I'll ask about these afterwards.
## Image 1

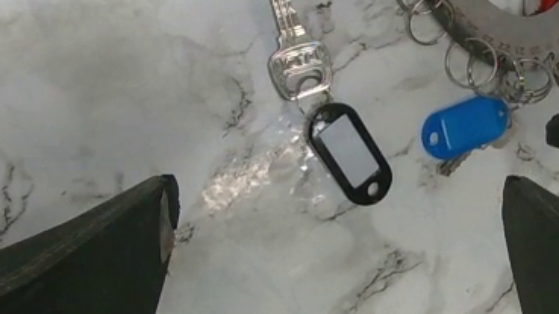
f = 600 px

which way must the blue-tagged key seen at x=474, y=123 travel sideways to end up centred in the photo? left
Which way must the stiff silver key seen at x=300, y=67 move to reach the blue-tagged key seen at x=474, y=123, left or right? right
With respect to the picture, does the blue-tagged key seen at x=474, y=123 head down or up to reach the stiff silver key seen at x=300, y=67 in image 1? up
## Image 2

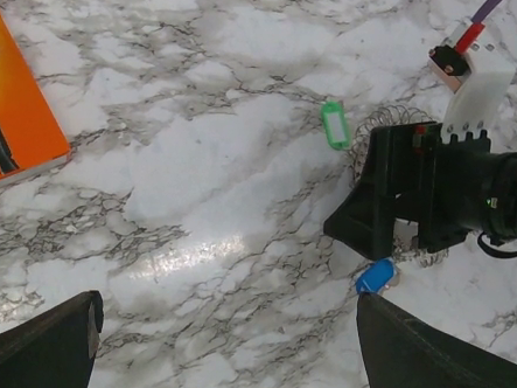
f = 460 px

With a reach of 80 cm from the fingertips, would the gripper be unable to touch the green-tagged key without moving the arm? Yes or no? no
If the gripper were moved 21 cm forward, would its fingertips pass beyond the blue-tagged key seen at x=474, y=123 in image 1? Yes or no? yes
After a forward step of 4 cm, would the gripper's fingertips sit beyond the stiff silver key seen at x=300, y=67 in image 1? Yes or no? no
